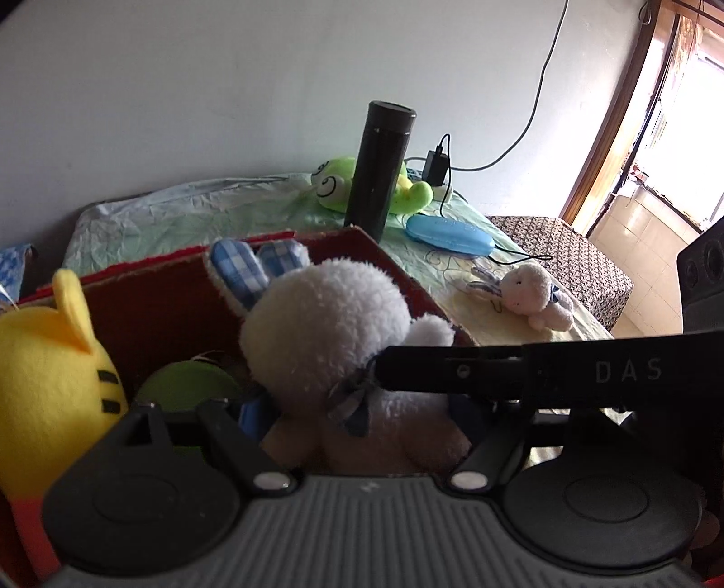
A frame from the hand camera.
How far from the tall black flask at (380, 163) is the green toy at (190, 385), in m?
Roughly 0.347 m in a straight line.
Depth check: is the white plush rabbit at (326, 326) in front of the small pale rabbit at (530, 294) from the camera's point of view?
yes
The open red box at (172, 290) nearer to the lens than the green frog plush at (335, 181)?
yes
